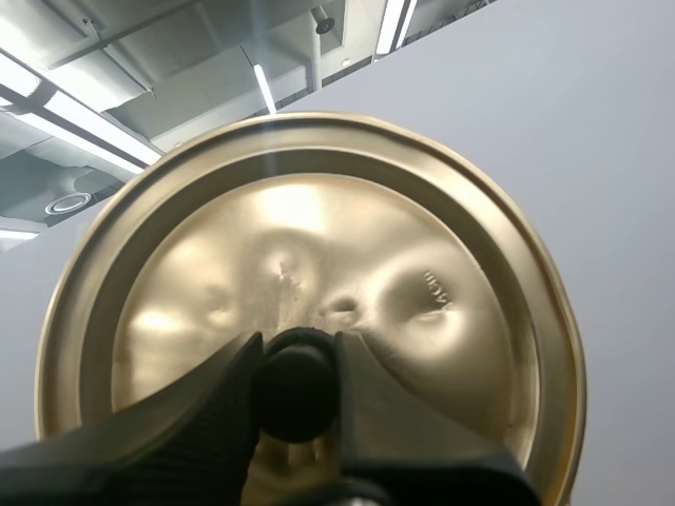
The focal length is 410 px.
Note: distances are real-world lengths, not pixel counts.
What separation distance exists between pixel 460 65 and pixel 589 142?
122 millimetres

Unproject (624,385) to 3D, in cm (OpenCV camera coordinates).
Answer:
(21.7, 10.7, 31.3)

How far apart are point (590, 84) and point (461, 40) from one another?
0.11 m

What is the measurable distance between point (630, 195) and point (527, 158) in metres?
0.08

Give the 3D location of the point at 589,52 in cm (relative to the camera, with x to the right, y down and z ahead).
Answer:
(20.6, -16.2, 34.0)

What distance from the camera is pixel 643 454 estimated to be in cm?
30.5

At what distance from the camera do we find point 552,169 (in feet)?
1.09

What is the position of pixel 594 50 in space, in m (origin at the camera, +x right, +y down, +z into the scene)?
(0.210, -0.164, 0.340)

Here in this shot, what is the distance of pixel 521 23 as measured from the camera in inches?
13.66

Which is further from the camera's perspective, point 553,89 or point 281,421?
point 553,89

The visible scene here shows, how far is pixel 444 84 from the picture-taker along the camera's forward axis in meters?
0.34

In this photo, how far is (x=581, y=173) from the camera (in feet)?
1.08

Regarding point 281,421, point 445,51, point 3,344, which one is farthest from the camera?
point 445,51

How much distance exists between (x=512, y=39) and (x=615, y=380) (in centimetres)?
28.9

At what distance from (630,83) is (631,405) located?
0.26 metres

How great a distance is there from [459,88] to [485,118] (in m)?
0.03

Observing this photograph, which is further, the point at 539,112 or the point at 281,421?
the point at 539,112

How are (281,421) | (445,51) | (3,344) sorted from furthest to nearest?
(445,51)
(3,344)
(281,421)

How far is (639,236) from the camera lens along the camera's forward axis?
0.32 m

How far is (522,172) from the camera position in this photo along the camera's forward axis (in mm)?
333

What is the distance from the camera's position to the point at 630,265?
320mm

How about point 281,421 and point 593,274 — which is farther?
point 593,274

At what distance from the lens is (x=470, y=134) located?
33.7 centimetres
